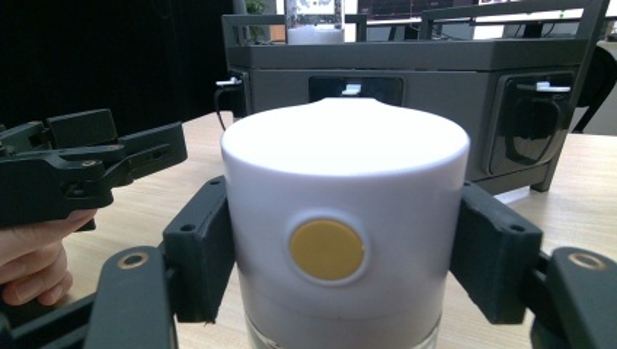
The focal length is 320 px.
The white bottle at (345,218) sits 0.06 m from the camera.
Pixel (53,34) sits 1.15 m from the camera.
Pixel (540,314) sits 0.06 m from the camera.
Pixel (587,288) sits 0.05 m from the camera.
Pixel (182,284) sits 0.07 m from the camera.
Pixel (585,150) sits 0.43 m from the camera.
